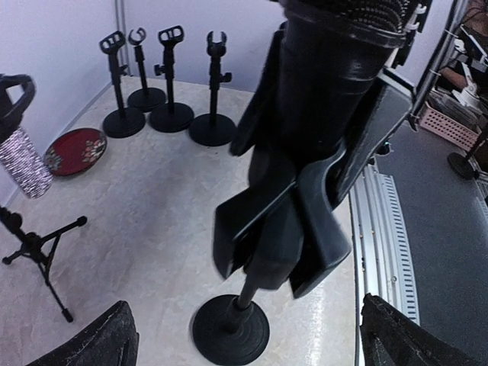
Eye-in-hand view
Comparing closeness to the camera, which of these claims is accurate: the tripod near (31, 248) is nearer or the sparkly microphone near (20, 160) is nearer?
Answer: The sparkly microphone is nearer.
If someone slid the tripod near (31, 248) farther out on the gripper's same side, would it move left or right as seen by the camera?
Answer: Left.
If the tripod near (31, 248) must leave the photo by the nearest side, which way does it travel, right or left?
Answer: Left.
